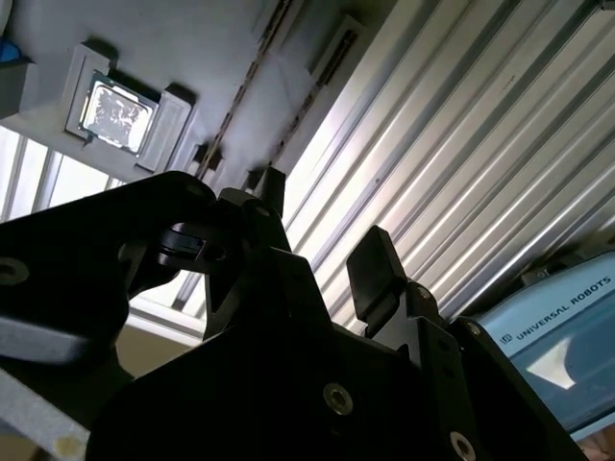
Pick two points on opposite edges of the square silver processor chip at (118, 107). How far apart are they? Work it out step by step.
Real size: about 3.4 cm
Opposite edges: (104, 140), (127, 89)
Size in the image = sqrt((127 - 104)^2 + (140 - 89)^2) = 56 px
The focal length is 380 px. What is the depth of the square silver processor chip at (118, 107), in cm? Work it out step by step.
Distance from the camera = focal length * real size / size in the image = 380 * 3.4 / 56 = 23.1 cm
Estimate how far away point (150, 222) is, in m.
0.09
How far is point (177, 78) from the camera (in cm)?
22.0
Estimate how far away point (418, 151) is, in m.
0.26
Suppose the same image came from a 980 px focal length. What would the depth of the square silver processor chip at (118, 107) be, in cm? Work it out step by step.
Distance from the camera = focal length * real size / size in the image = 980 * 3.4 / 56 = 59.5 cm
